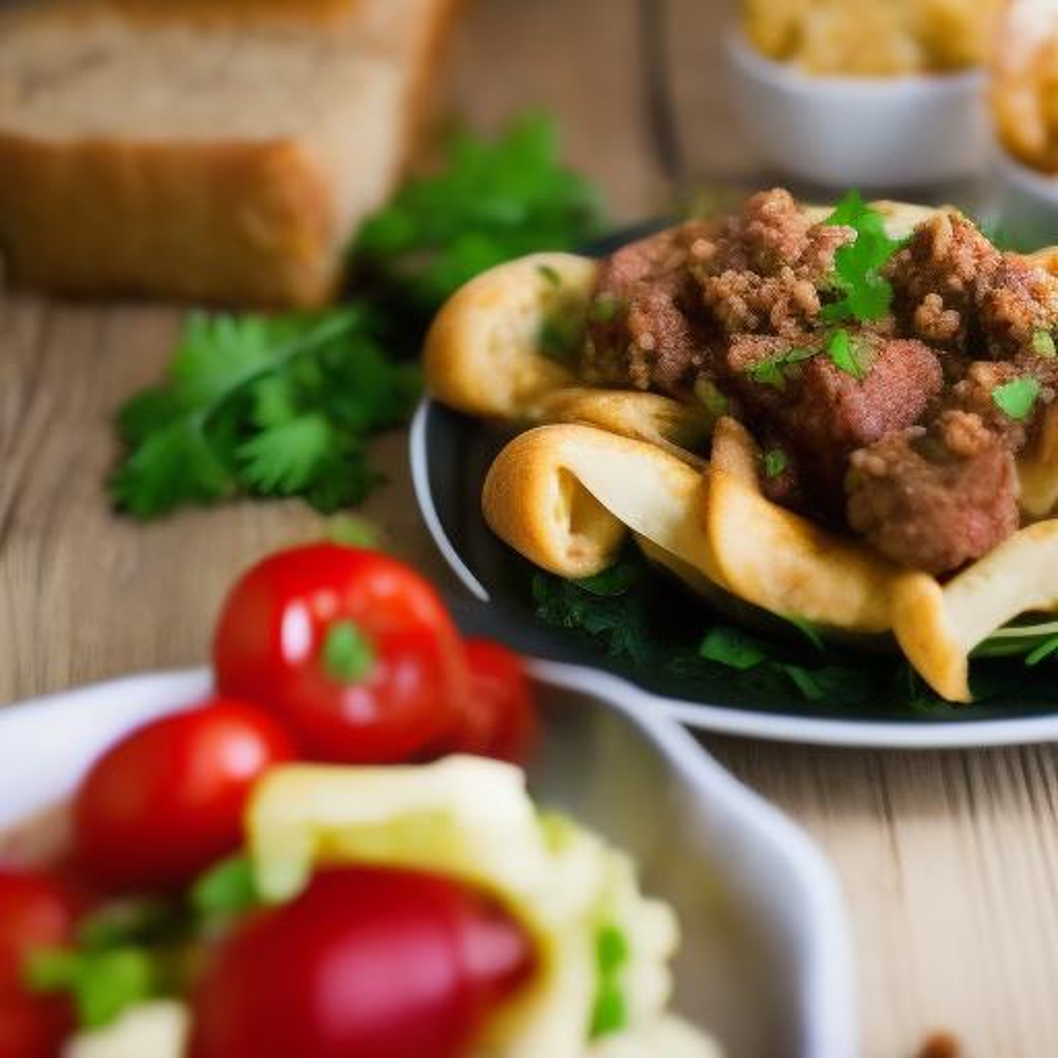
- i need the depth for the white bowl at (860, 122)
Report lengths in m.
= 0.526
- Distance of the parsley sprig at (348, 348) from the lens, in m?
= 0.477
- The parsley sprig at (348, 348) from the red cherry tomato at (344, 651), distance, in m?
= 0.175
- closer one? the red cherry tomato at (344, 651) / the surface at (191, 191)
= red cherry tomato at (344, 651)
- Depth reading at the surface at (273, 587), in m?
= 0.319
- What's the distance to the surface at (947, 571) from the camera position, in m?
= 0.354
